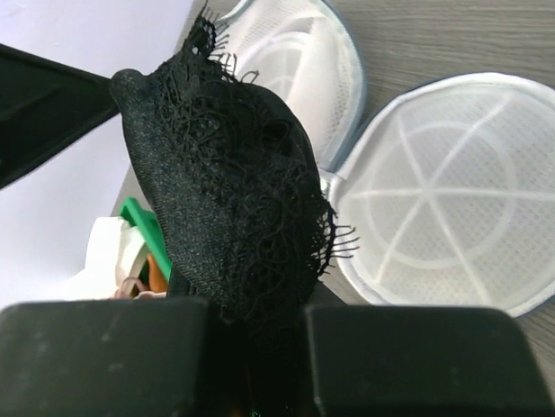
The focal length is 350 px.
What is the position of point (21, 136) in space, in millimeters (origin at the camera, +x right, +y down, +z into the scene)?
(-116, -33, 158)

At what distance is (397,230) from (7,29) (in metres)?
0.609

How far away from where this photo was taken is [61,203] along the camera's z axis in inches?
25.70

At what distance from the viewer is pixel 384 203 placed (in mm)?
250

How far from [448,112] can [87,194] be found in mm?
648

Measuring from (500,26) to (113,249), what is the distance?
407 mm

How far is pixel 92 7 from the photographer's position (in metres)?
0.545

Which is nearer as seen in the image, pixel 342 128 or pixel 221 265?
pixel 221 265

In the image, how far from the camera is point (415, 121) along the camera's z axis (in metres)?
0.244

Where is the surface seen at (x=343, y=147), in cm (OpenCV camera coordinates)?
(5.2, -4.9, 27.9)

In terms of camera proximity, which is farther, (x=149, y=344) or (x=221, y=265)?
(x=221, y=265)

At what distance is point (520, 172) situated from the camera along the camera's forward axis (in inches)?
7.52

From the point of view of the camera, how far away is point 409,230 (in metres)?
0.232

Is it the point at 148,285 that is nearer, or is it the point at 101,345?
the point at 101,345

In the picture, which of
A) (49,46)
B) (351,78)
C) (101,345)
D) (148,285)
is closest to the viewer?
(101,345)

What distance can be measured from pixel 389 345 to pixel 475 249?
19.7cm

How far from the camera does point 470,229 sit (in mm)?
204

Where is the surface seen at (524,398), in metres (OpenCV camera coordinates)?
(0.021, 0.016, 0.030)

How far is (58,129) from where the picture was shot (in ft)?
0.556

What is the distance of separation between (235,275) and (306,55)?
291 millimetres

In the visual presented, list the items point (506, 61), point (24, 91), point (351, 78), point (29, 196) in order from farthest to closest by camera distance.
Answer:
point (29, 196)
point (351, 78)
point (506, 61)
point (24, 91)

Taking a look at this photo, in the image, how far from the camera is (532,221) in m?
0.183

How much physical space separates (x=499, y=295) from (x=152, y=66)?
0.635 meters
